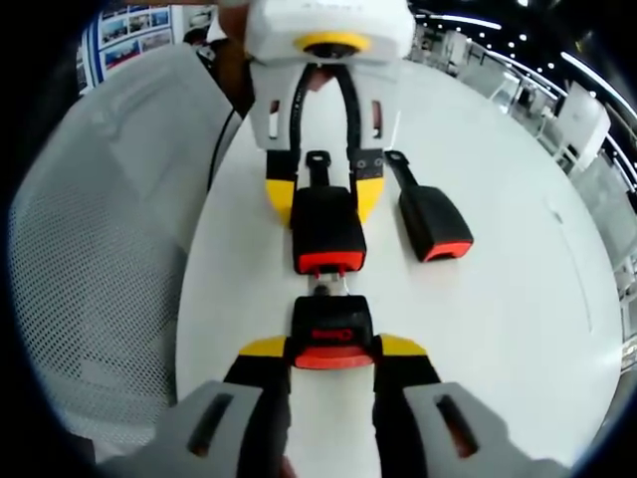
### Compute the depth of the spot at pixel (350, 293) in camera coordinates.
That's 149 mm.

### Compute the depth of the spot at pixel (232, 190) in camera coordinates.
That's 199 mm.

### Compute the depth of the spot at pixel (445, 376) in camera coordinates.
That's 115 mm.

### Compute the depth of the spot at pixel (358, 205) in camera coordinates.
That's 160 mm.

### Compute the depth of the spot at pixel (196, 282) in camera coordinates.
That's 146 mm.

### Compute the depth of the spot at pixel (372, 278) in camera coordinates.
That's 156 mm.

